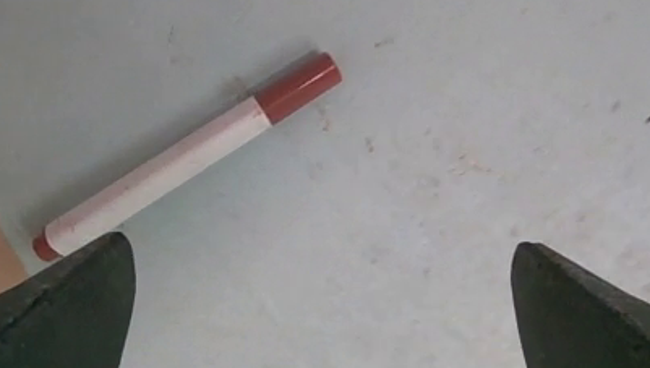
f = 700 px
does point (39, 218) sit further than 50 cm away from the lens
Return a boolean.

false

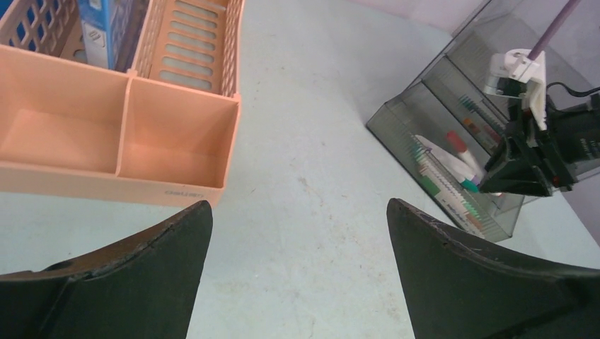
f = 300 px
does point (46, 119) sit further than 60 cm away from the lens
Return a boolean.

false

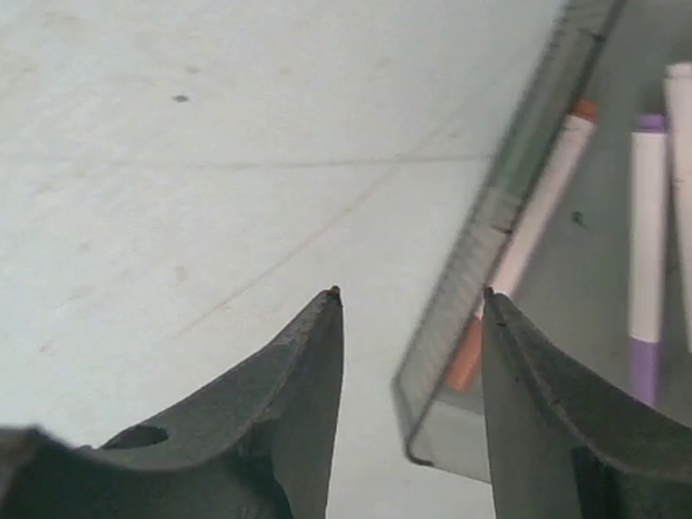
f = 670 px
does point (390, 22) sit further than 10 cm away from the lens
Return a boolean.

true

